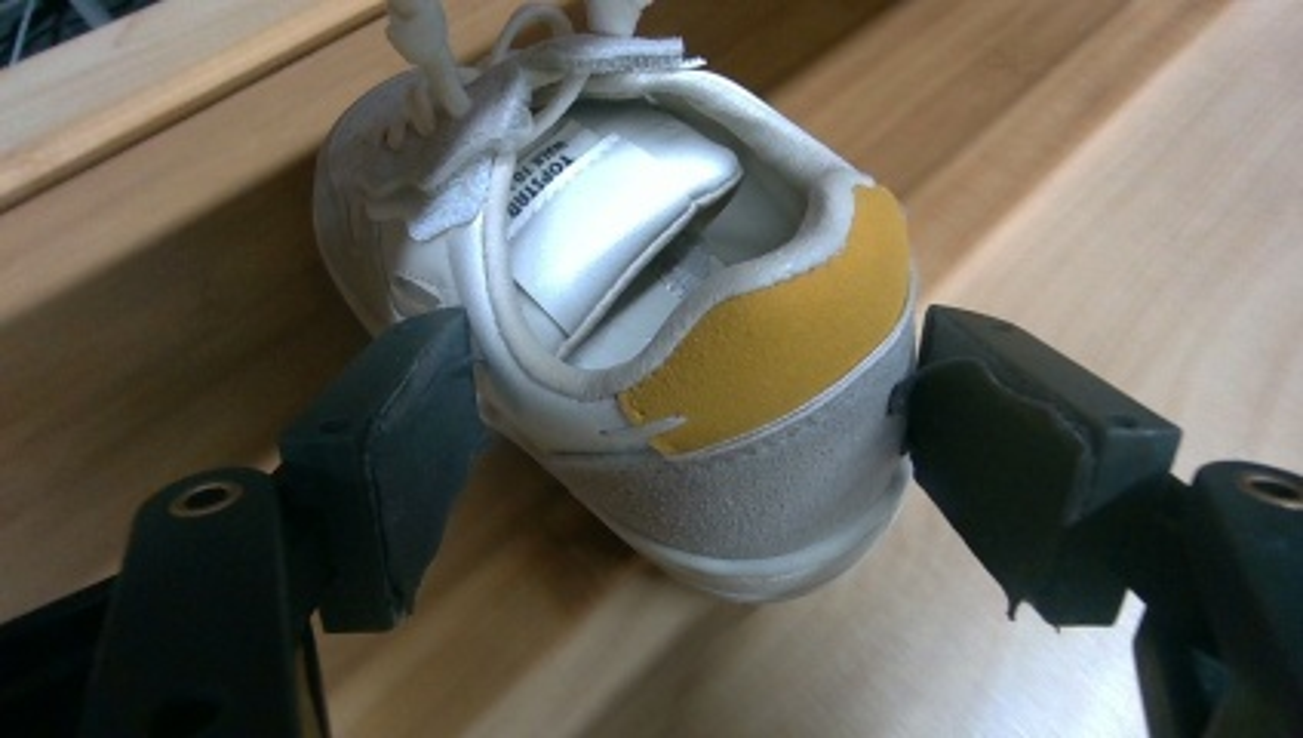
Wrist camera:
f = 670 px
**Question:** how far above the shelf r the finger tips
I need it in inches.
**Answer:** 1.8

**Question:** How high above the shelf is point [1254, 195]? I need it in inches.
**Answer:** 0.0

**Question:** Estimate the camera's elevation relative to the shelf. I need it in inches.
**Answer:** 5.7

